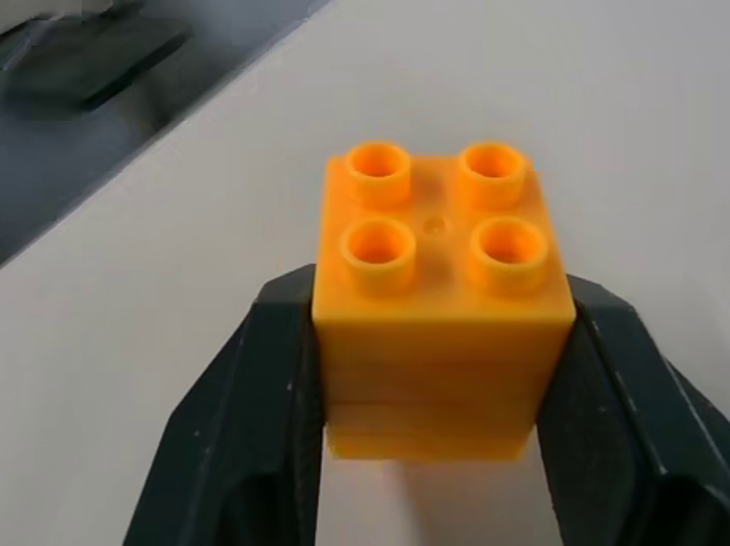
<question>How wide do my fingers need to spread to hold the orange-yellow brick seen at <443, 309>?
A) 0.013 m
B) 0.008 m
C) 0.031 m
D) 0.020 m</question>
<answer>C</answer>
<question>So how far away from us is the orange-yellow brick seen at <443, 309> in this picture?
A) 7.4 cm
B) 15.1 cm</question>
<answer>A</answer>
